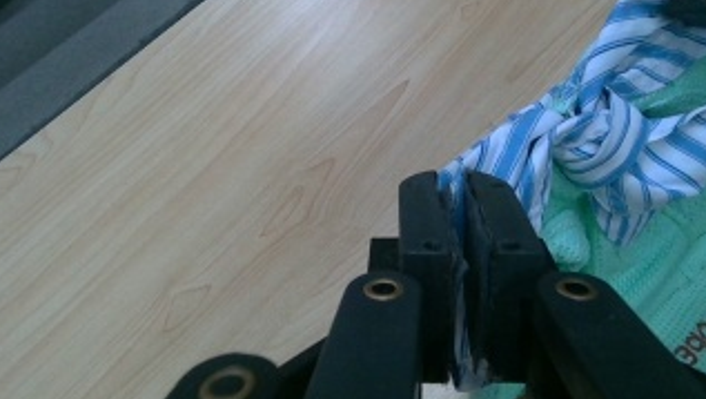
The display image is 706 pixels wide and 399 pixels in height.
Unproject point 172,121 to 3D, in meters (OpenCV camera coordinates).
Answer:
(-0.119, -0.052, 0.333)

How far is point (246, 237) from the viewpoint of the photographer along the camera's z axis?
11.04 inches

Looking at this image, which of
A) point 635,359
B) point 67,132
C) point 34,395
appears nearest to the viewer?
point 635,359

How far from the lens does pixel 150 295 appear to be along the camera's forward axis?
10.88 inches

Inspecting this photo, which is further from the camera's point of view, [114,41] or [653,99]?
[114,41]

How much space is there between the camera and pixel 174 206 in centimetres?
30.1

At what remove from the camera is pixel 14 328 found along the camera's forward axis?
0.935 feet

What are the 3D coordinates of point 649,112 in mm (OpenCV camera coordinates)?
(76, -22, 117)

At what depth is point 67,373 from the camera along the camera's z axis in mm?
266

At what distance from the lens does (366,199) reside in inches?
10.83

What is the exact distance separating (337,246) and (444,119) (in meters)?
0.100

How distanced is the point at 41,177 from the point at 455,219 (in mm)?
325

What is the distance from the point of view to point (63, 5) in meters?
1.366

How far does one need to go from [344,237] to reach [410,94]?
0.337 ft

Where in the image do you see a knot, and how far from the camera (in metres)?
[595, 134], 0.099 metres

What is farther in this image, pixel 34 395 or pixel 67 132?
pixel 67 132

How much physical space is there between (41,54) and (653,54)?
1492mm

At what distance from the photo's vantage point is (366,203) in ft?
0.899
